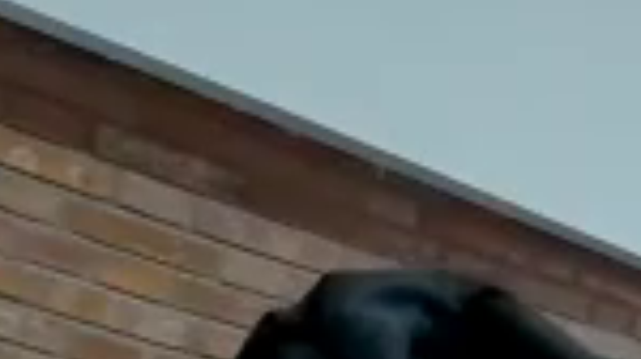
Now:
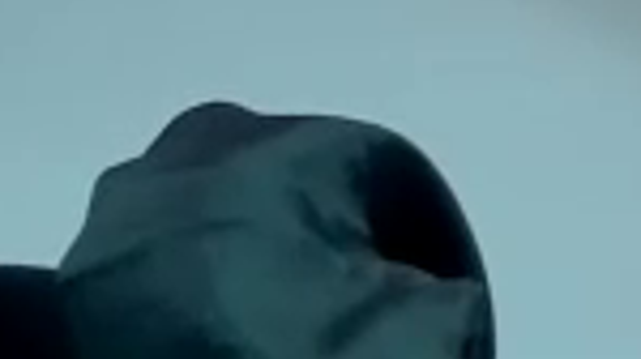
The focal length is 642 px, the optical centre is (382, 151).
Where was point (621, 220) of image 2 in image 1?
out of view
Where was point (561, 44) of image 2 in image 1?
out of view
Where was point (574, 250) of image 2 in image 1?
out of view
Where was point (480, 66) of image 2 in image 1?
out of view
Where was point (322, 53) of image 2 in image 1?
out of view
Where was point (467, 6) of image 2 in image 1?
out of view
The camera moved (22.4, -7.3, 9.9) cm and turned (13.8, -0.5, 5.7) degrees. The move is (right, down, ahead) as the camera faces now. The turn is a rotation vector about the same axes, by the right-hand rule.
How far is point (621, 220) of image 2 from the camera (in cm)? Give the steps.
Same point in image 1: out of view, so can't triangulate
Estimated depth ~ 115.9 cm
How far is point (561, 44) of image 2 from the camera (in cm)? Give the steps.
Same point in image 1: out of view, so can't triangulate
Estimated depth ~ 125.5 cm
